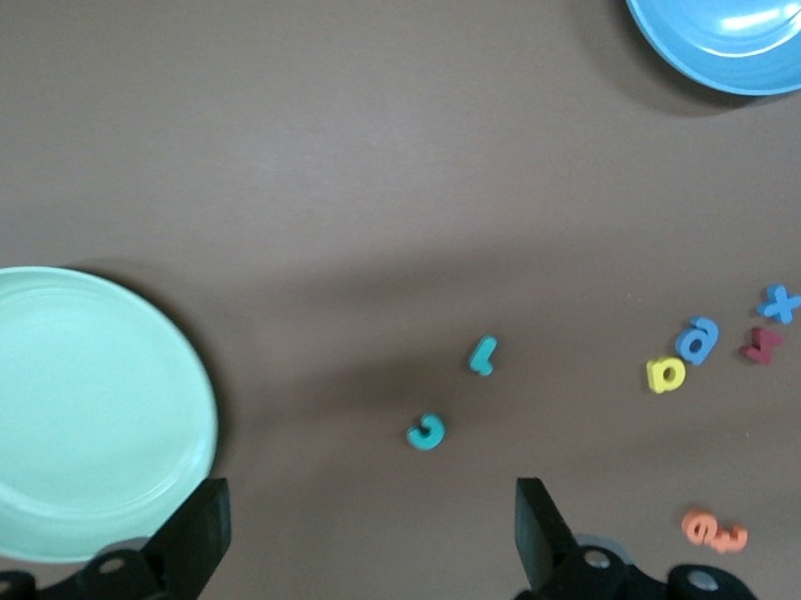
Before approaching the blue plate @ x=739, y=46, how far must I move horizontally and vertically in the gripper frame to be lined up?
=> Right: 23.5 cm, up: 22.2 cm
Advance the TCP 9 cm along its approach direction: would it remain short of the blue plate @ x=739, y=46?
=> Yes
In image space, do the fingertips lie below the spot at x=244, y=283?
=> Yes
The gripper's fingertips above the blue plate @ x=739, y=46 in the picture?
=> No
